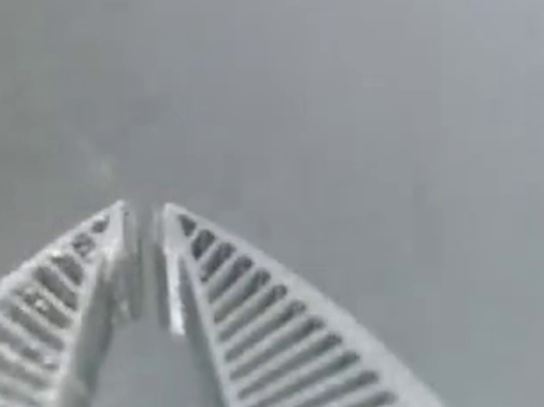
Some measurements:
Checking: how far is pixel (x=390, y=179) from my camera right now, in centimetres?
33.1 cm
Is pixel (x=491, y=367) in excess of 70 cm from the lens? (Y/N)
N
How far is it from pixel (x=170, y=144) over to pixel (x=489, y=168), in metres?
0.156 m
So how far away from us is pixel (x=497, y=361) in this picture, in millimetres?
313 mm
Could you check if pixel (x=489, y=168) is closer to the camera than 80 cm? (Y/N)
Y
